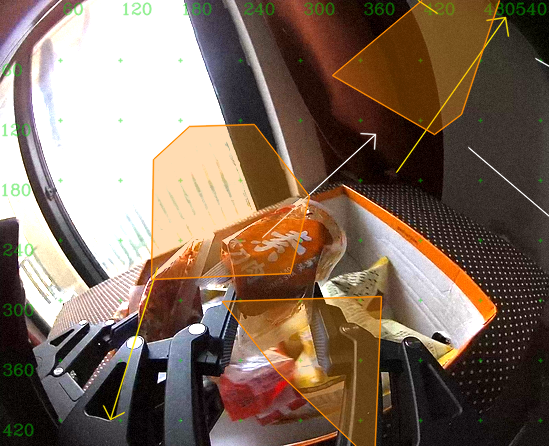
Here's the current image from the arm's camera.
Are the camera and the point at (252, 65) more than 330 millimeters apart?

Yes.

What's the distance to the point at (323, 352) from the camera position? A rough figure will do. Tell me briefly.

Approximately 78 millimeters.

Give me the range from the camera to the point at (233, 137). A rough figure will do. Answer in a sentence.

I'd estimate 564 millimeters.

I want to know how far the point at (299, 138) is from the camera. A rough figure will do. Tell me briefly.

507 millimeters, roughly.

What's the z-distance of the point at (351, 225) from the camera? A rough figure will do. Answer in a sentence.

I'd say 278 millimeters.

